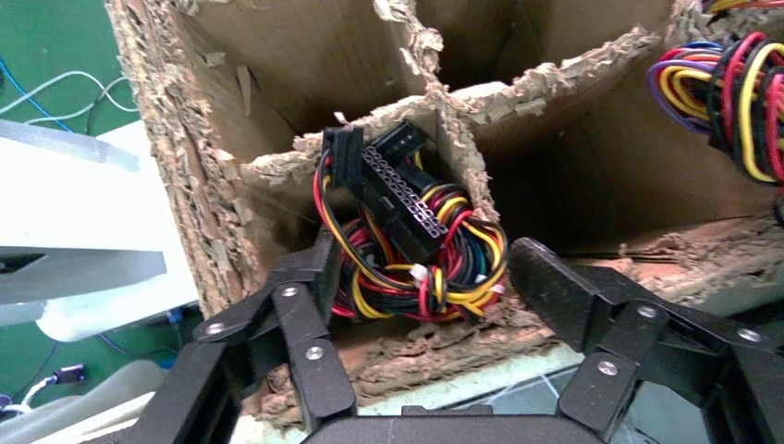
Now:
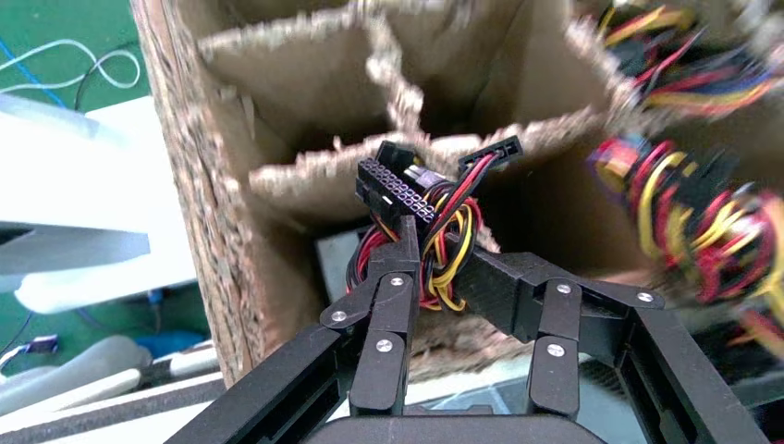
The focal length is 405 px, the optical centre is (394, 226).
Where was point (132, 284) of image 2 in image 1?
[151, 305]
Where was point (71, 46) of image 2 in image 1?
[80, 77]
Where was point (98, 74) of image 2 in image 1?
[107, 101]
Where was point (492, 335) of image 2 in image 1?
hidden
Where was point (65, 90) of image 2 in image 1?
[76, 119]
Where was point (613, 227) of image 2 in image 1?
[689, 162]
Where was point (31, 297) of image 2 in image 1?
[52, 325]
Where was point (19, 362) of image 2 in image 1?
[47, 394]
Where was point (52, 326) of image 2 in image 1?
[77, 354]
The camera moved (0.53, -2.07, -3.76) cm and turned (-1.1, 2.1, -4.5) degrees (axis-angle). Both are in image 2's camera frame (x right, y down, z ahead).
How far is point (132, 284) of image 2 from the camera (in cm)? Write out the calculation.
Same point in image 1: (151, 305)
Lens distortion: small
With the camera's turn undone = (151, 305) rotated by (1.1, -2.1, 4.5) degrees = (126, 278)
Parallax in x = 126 - 132 = -6 px, too small to triangulate
Estimated depth ≈ 125.7 cm
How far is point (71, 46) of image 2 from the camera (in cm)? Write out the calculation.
Same point in image 1: (80, 77)
Lens distortion: small
With the camera's turn undone = (80, 77) rotated by (1.1, -2.1, 4.5) degrees = (66, 38)
Parallax in y = 38 - 46 = -8 px, too small to triangulate
Estimated depth ≈ 195.5 cm
